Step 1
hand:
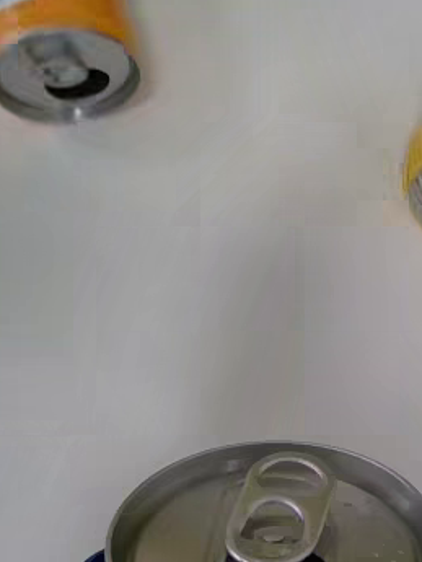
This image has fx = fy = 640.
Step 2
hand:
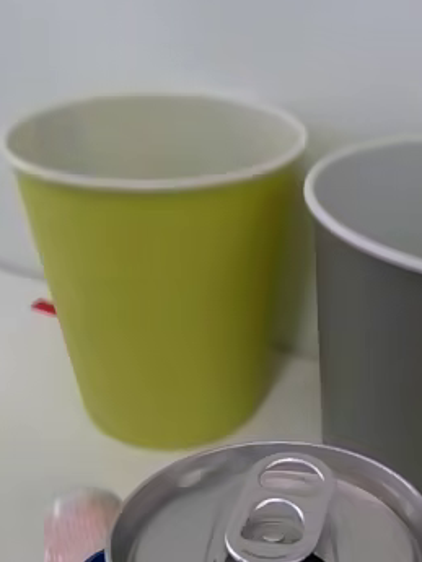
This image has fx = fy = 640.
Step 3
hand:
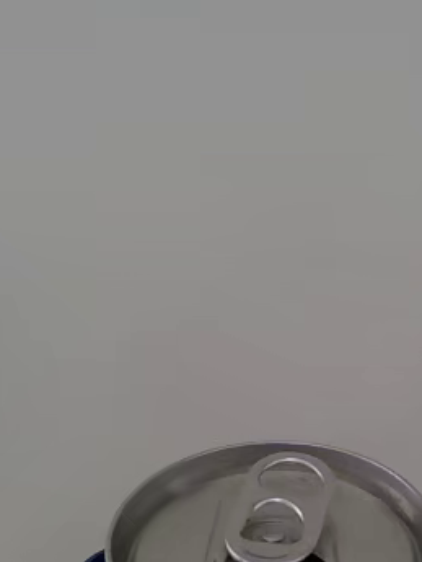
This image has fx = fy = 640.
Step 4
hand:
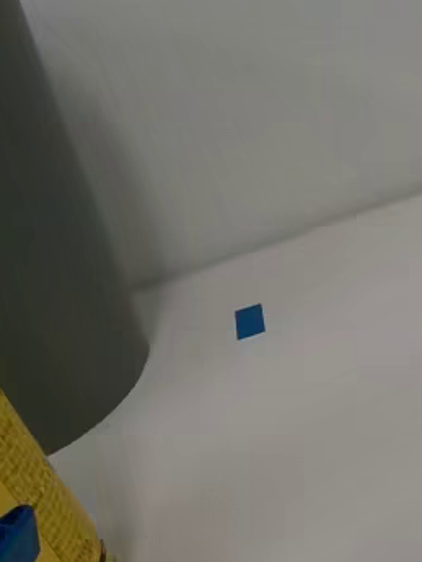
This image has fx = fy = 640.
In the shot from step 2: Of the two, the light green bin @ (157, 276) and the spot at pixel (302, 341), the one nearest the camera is the light green bin @ (157, 276).
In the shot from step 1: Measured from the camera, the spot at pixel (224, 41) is 27.2 cm away.
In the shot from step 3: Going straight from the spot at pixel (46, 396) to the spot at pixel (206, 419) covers 6.6 cm.
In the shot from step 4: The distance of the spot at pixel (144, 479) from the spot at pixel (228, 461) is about 4.6 cm.
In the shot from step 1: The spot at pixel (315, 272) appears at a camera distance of 24.2 cm.
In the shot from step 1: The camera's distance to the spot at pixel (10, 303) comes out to 23.5 cm.
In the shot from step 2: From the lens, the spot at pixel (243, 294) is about 44.8 cm away.
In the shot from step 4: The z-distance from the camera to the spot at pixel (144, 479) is 32.5 cm.
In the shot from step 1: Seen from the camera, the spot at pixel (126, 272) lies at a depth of 24.0 cm.
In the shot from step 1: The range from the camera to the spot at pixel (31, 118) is 25.7 cm.
